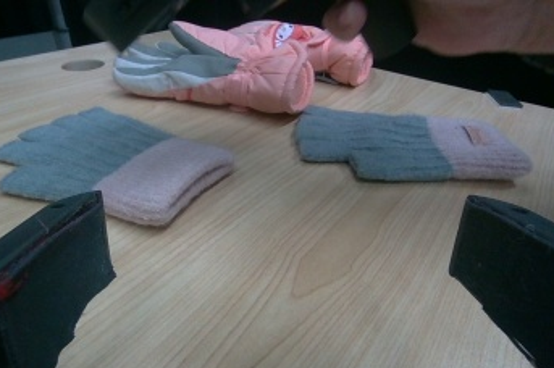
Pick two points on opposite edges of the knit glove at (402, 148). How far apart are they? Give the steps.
Real size ≈ 16.7 cm
Opposite edges: (294, 139), (531, 159)
Size in pixels = √((531 - 294)² + (159 - 139)²) = 238 px
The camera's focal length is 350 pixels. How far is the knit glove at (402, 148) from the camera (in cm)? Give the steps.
Distance from the camera = focal length · real size / size in pixels = 350 · 16.7 / 238 = 24.6 cm
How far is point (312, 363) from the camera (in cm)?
13.0
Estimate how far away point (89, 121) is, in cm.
27.3
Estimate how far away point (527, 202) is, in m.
0.22
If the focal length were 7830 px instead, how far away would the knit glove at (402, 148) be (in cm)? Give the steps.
Distance from the camera = focal length · real size / size in pixels = 7830 · 16.7 / 238 = 549.4 cm
